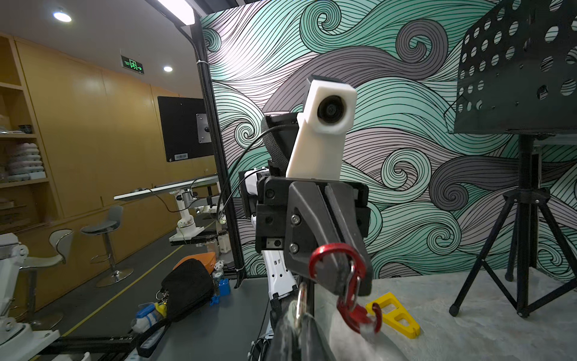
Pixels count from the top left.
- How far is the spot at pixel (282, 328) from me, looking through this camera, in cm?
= 7.4
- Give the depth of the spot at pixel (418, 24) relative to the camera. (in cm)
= 64.4
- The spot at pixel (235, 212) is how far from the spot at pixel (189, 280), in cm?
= 27.1
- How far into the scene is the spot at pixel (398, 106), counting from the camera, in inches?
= 27.0
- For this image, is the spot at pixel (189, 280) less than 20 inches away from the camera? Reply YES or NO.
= NO
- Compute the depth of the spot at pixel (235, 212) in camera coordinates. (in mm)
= 796
